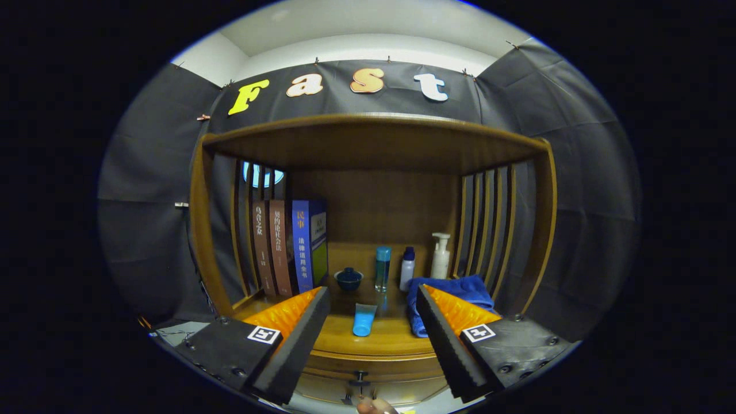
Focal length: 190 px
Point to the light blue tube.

364,320

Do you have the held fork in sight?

nope

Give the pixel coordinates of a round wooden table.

no round wooden table in view

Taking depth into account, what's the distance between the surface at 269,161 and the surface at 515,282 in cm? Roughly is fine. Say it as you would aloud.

one hundred twelve centimetres

